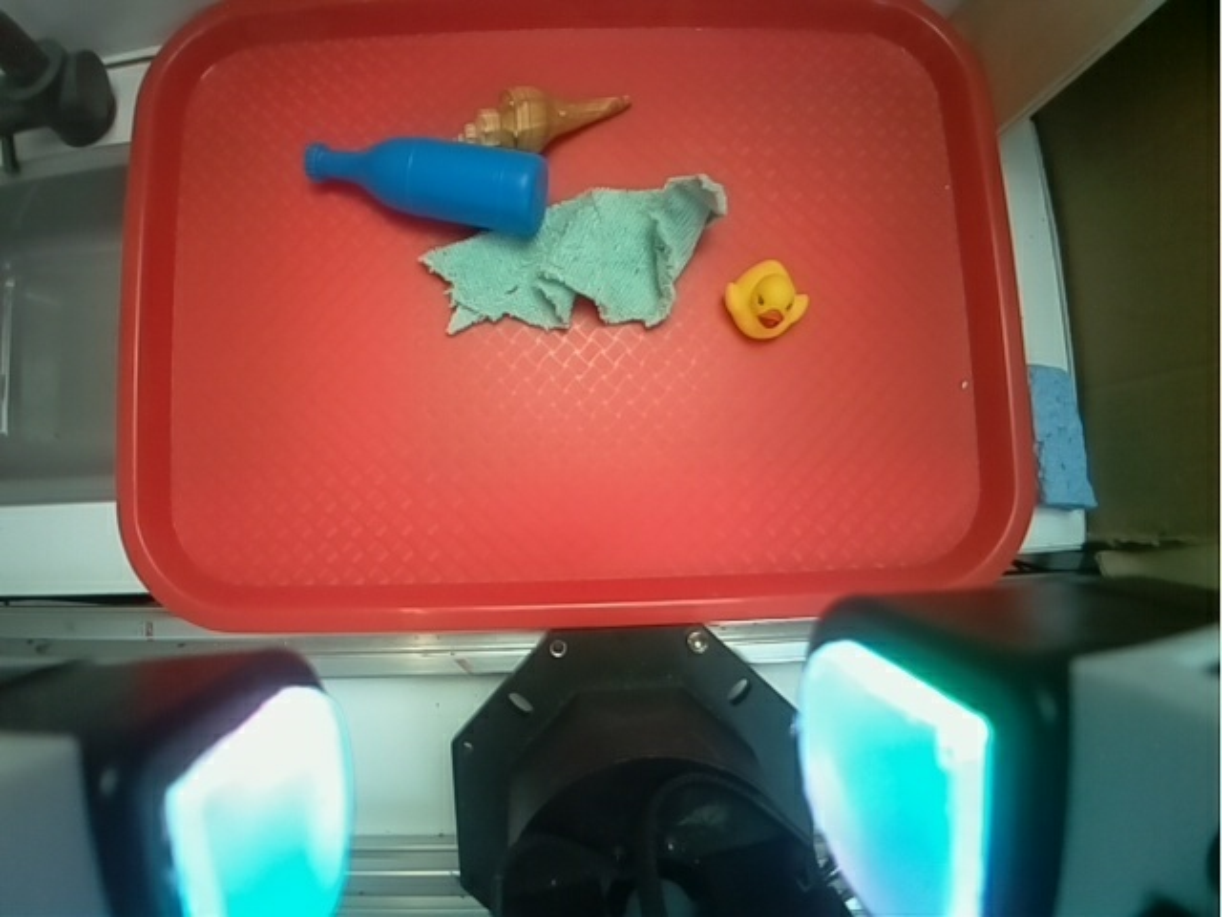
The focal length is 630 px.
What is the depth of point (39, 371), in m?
0.301
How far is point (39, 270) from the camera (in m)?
0.304
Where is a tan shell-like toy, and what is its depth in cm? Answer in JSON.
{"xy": [533, 117], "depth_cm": 26.9}
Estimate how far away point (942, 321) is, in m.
0.289
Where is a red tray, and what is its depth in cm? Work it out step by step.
Pixel: (571, 556)
Opposite edges: (123, 316), (1018, 316)
Apparent size = 1018 − 123 = 895 px
Actual size ≈ 41.1 cm
Depth = focal length × actual size ÷ apparent size = 630 × 41.1 ÷ 895 = 28.9 cm
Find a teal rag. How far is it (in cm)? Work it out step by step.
Pixel: (583, 260)
Opposite edges: (449, 284), (695, 248)
Apparent size = √((695 − 449)² + (284 − 248)²) = 249 px
Actual size ≈ 11.1 cm
Depth = focal length × actual size ÷ apparent size = 630 × 11.1 ÷ 249 = 28.1 cm
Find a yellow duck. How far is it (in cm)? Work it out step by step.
Pixel: (764, 302)
Opposite edges: (735, 323), (794, 280)
Apparent size = √((794 − 735)² + (323 − 280)²) = 73 px
Actual size ≈ 3.1 cm
Depth = focal length × actual size ÷ apparent size = 630 × 3.1 ÷ 73 = 26.8 cm
